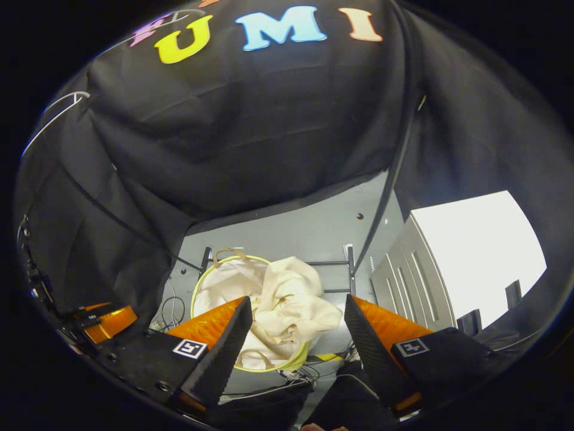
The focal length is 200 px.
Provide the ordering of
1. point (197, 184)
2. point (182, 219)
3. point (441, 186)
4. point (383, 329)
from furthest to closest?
1. point (182, 219)
2. point (197, 184)
3. point (441, 186)
4. point (383, 329)

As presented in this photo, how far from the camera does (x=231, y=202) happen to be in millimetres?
1188

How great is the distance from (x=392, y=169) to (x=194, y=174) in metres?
0.96

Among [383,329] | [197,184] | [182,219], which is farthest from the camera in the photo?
[182,219]

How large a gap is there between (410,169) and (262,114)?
0.96 metres

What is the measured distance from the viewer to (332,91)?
72.9cm

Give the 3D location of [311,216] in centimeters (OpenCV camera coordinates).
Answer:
(15.3, 0.6, 120.6)

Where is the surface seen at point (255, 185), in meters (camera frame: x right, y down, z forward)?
(-0.196, -0.205, 1.149)

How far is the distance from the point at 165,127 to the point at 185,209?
0.59m

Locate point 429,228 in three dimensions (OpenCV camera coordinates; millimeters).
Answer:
(321, 31, 346)

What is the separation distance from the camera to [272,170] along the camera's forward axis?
109.9 cm

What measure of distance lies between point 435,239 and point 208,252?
118.5 cm

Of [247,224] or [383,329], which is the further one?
[247,224]

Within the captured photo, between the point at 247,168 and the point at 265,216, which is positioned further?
the point at 265,216

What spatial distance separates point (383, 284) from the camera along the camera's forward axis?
2.015 ft

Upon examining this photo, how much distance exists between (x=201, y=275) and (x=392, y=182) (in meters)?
1.12

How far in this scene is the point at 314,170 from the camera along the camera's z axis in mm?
1165

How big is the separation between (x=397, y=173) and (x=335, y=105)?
753 millimetres

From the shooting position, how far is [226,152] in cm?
92.3

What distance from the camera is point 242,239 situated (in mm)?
1197

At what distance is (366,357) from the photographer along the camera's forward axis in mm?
72

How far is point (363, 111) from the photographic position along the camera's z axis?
0.84 metres
